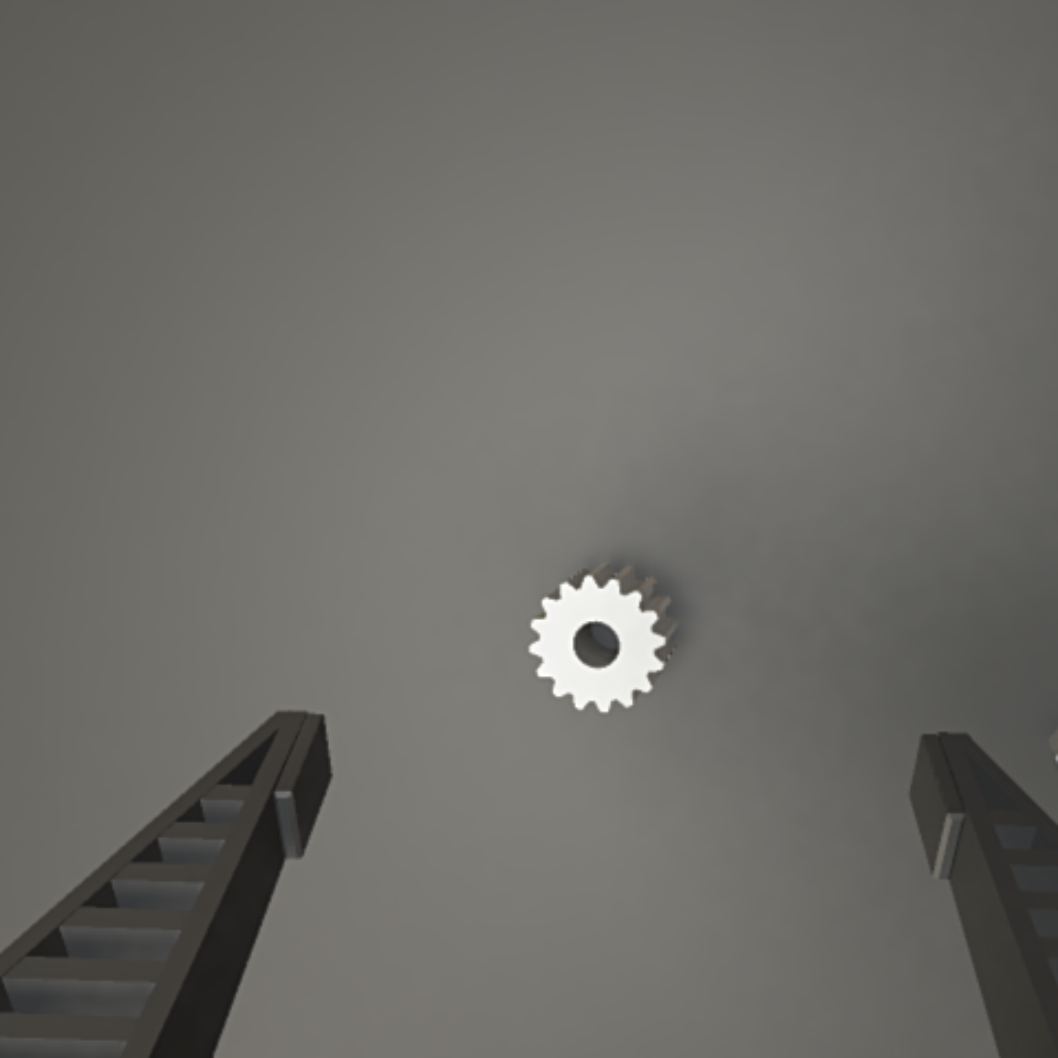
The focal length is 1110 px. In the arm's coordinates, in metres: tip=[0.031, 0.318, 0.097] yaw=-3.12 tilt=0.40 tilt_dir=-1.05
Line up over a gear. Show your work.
Gear: pixel (591, 657)
Spot straight below the gripper: (720, 595)
Offset right in the image ≈ -0.024 m
Offset up in the image ≈ -0.012 m
Image right, in the arm's axes = (cos(yaw), sin(yaw)) = (cos(-3.12), sin(-3.12)) = (-1.000, -0.022)
Image up, in the arm's axes = (-sin(yaw), cos(yaw)) = (0.022, -1.000)
Move = offset right × image right + offset up × image up = -0.024 × (-1.000, -0.022) + (-0.012) × (0.022, -1.000) = (0.024, 0.013) m
New position = tip + move = (0.031, 0.318) + (0.024, 0.013) = (0.055, 0.331) m
Distance to move = √(0.024² + 0.013²) = 0.027 m
Lined up before moving (within 0.02 m)? 0.027 ≥ 0.02, so no
